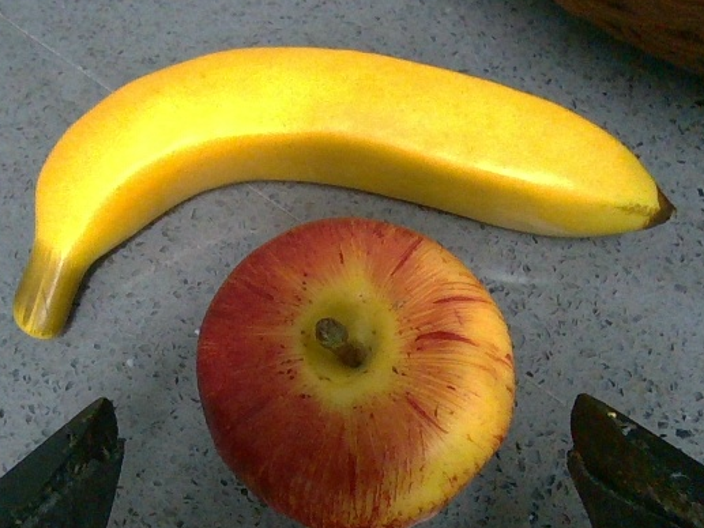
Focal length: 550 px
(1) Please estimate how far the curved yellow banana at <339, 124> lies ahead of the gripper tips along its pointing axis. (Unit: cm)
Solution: Roughly 7.7 cm.
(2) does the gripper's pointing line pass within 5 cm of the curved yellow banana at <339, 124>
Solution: Yes.
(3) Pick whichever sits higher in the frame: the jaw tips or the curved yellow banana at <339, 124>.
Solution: The curved yellow banana at <339, 124>.
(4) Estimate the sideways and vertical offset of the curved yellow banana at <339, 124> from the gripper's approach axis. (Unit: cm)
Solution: 0.7 cm right, then 3.3 cm up.
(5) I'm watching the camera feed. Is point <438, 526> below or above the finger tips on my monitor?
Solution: Below.
